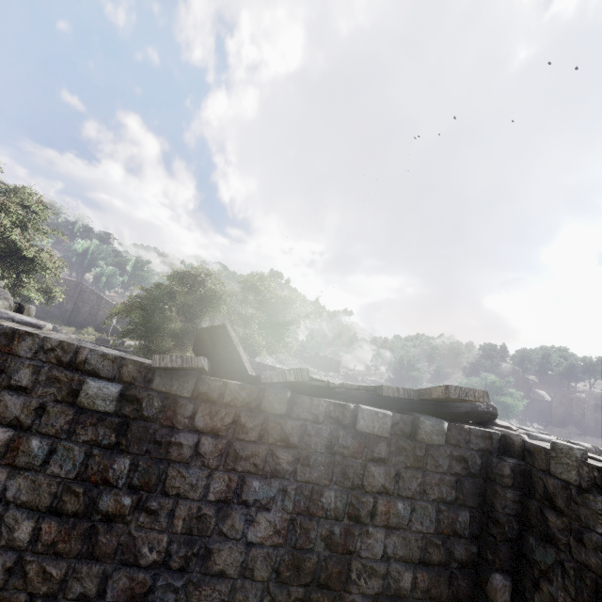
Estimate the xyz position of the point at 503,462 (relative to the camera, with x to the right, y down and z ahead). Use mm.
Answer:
(3088, 2458, 4586)

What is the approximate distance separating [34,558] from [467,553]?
5.78m

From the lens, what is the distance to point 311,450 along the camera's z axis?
14.4 ft

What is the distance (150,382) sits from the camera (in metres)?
4.16

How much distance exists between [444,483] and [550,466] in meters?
1.44

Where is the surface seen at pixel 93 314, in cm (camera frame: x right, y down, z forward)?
(-2849, 187, 4134)

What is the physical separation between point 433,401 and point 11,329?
21.0 ft

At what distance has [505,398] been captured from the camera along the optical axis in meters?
54.8

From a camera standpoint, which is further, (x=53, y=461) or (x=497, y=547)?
(x=497, y=547)

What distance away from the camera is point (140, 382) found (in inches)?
163

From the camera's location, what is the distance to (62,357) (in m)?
3.99

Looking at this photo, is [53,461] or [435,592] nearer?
[53,461]

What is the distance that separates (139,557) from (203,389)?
2.13 meters

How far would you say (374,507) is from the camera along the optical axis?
14.4ft

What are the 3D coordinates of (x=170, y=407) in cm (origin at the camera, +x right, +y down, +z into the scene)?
(-180, 148, 416)

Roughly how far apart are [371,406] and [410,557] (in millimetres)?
2087

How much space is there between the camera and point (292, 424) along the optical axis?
4.41 meters

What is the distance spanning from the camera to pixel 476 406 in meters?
5.53

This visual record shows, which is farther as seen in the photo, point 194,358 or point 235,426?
point 235,426

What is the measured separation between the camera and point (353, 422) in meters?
4.58

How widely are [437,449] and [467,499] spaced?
85 cm
